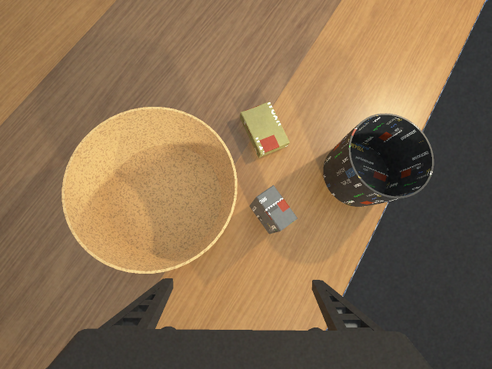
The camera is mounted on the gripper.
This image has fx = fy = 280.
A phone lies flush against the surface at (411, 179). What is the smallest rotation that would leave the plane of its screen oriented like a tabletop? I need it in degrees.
89°
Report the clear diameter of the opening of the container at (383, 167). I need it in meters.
0.076 m
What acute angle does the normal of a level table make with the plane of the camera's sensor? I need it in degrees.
76°
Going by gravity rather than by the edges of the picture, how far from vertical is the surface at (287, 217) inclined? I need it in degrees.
90°
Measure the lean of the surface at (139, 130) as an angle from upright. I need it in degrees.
11°
